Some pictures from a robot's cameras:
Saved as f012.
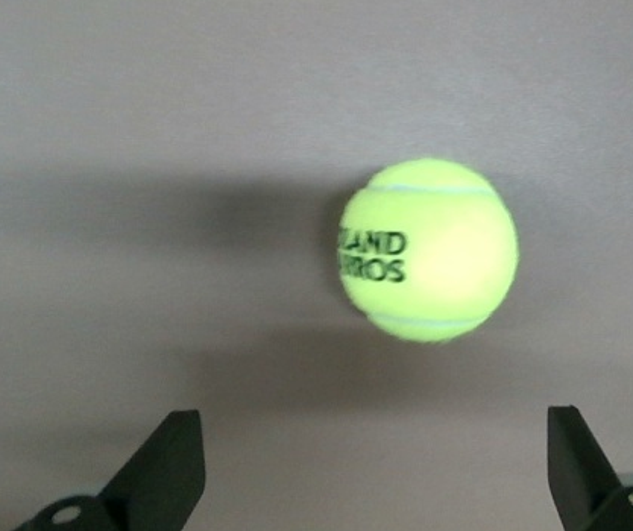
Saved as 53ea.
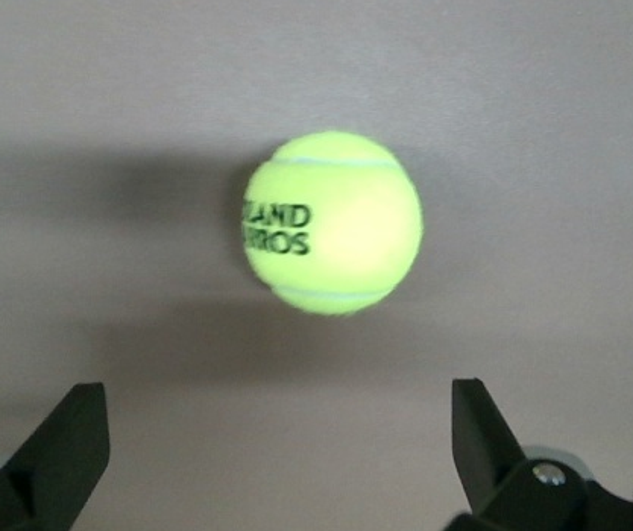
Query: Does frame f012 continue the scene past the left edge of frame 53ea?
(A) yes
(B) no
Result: (A) yes
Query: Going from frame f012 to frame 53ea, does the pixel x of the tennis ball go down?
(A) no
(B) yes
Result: (B) yes
